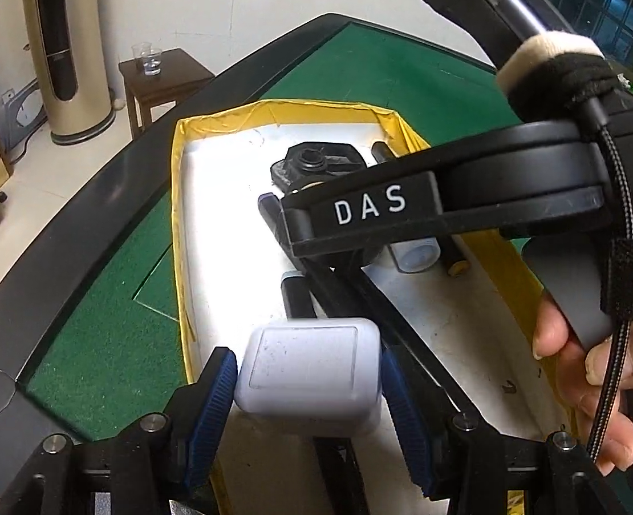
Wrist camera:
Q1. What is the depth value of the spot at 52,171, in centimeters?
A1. 122 cm.

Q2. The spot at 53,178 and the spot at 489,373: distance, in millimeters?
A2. 1655 mm.

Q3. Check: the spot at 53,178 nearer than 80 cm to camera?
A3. No.

